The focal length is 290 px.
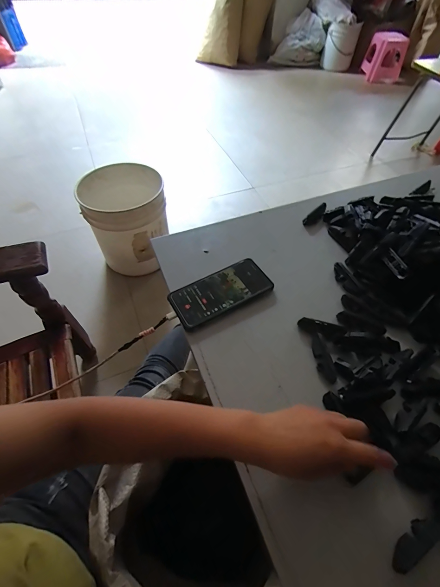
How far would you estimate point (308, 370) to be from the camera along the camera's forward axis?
0.416m

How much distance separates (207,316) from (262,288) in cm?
11.0

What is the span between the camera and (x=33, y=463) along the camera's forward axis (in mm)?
245

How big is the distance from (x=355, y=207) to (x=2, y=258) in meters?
0.739

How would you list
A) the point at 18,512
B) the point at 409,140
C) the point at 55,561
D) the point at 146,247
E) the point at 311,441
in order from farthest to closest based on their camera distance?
the point at 409,140
the point at 146,247
the point at 18,512
the point at 55,561
the point at 311,441

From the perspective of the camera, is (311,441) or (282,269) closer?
(311,441)

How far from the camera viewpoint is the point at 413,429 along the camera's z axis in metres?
0.373

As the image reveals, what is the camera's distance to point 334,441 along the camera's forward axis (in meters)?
0.289

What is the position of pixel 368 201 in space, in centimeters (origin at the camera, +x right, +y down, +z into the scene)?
(32.5, -20.2, 63.0)

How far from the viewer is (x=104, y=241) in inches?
44.59

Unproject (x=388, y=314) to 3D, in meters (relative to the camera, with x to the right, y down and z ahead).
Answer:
(0.274, 0.034, 0.467)

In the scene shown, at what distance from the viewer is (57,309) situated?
0.713 m

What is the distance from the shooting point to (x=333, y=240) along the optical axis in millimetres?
587

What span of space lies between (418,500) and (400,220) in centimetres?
44.0

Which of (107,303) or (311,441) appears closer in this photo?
(311,441)

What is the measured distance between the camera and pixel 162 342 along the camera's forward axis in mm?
875

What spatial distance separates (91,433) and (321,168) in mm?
2246

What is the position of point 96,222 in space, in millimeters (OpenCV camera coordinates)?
(-444, -257, 1035)

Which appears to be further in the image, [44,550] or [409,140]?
[409,140]

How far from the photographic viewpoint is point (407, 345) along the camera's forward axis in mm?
435

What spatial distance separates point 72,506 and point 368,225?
68.5 centimetres

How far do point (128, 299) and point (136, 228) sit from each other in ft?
1.248

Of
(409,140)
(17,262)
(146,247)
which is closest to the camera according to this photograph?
(17,262)
